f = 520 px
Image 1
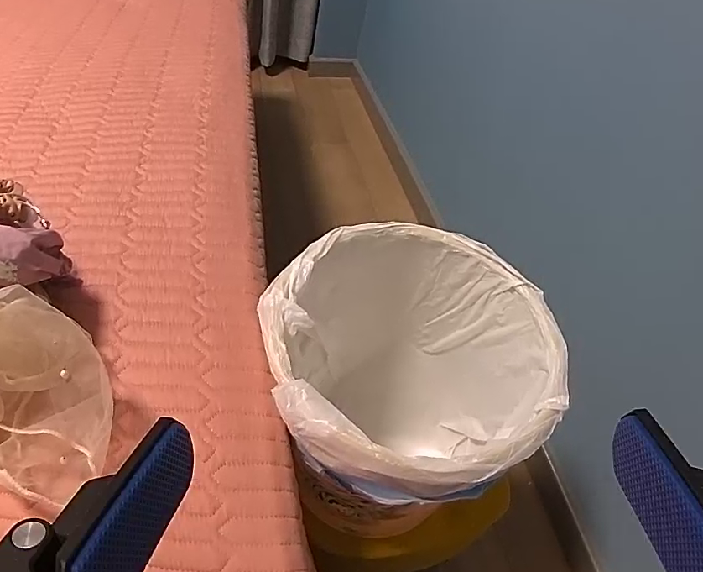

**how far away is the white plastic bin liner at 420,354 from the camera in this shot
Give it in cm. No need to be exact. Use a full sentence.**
The distance from the camera to the white plastic bin liner at 420,354 comes out to 58cm.

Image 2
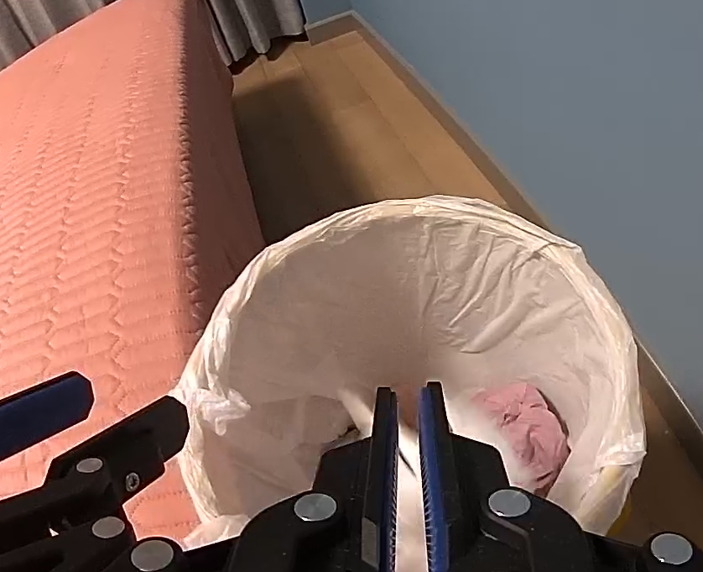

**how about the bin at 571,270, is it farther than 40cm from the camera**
Nope.

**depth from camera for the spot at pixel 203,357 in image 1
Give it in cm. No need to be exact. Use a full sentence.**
The estimated depth of the spot at pixel 203,357 in image 1 from the camera is 38cm.

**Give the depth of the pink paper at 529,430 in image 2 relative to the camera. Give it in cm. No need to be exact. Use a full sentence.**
The camera depth at the pink paper at 529,430 in image 2 is 33cm.

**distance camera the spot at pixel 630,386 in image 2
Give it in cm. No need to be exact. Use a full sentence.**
Relative to the camera, the spot at pixel 630,386 in image 2 sits at a depth of 22cm.

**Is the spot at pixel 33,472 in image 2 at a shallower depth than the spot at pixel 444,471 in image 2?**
Nope.

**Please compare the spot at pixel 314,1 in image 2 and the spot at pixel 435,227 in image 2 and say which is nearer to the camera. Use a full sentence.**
Of the spot at pixel 314,1 in image 2 and the spot at pixel 435,227 in image 2, the one in front from the camera's view is the spot at pixel 435,227 in image 2.

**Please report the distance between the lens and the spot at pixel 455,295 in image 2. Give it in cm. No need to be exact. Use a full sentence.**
The camera is separated from the spot at pixel 455,295 in image 2 by 38cm.

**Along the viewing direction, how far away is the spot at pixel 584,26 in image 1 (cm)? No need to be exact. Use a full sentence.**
The distance from the camera to the spot at pixel 584,26 in image 1 comes out to 66cm.

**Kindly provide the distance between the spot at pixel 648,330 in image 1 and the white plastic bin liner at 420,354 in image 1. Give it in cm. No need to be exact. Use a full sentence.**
The straight-line distance between the spot at pixel 648,330 in image 1 and the white plastic bin liner at 420,354 in image 1 is 32cm.

